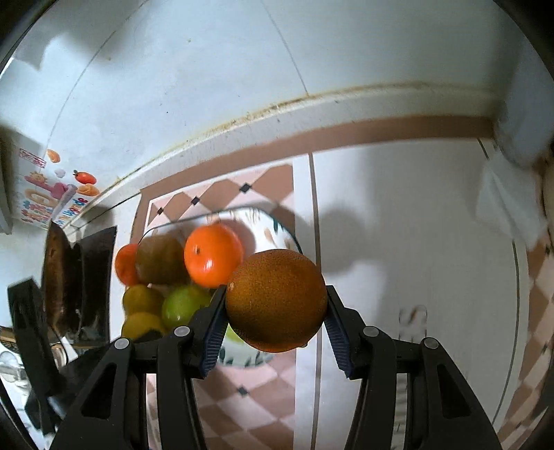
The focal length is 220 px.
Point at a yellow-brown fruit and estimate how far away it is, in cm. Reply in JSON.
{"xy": [276, 303], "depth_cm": 9.1}
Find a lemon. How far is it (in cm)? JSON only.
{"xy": [137, 324], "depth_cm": 17.0}
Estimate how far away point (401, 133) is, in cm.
19.5
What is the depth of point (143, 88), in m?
0.161
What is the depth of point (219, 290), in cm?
11.0
